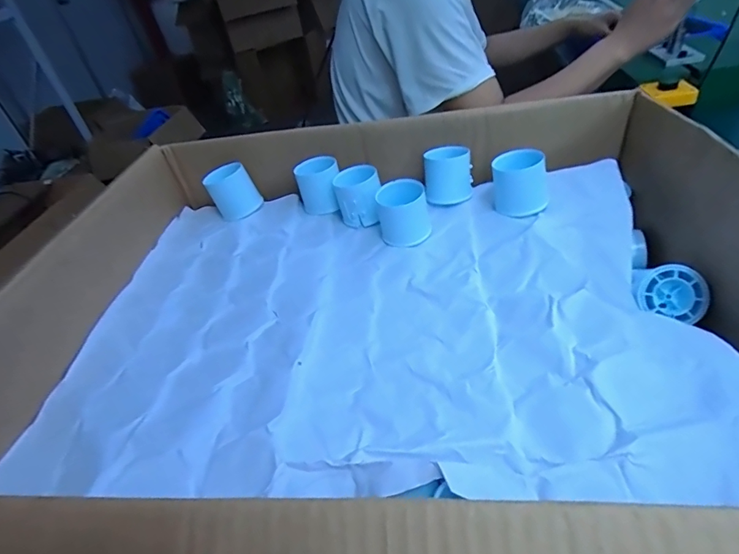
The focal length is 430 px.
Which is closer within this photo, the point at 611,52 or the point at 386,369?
the point at 386,369

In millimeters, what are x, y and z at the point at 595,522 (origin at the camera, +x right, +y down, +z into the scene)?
(85, 92, 160)

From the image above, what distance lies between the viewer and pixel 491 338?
1.154 feet

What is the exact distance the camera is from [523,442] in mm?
272

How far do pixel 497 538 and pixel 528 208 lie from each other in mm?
357

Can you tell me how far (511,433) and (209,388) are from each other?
22.8 cm

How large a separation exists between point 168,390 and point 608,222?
432 mm

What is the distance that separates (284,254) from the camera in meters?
0.467

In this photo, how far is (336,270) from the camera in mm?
450

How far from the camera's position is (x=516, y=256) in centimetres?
40.2

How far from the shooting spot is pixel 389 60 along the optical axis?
0.783m

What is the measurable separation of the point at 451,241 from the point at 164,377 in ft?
0.980

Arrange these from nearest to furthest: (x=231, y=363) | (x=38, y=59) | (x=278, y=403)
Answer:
1. (x=278, y=403)
2. (x=231, y=363)
3. (x=38, y=59)

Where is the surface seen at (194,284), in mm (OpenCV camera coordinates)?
(-186, 7, 454)

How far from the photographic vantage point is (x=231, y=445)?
295 millimetres

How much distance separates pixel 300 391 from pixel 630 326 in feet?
0.830

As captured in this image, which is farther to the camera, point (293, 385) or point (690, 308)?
point (690, 308)

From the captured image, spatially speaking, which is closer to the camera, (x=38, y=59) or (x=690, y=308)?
(x=690, y=308)

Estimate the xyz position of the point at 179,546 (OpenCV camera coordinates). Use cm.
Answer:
(-7.9, 11.2, 17.7)

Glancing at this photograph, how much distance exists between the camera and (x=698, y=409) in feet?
0.852

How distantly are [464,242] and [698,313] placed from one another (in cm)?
21.2

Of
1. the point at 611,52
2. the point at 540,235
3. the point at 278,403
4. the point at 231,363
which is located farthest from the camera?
the point at 611,52

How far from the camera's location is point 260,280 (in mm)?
442
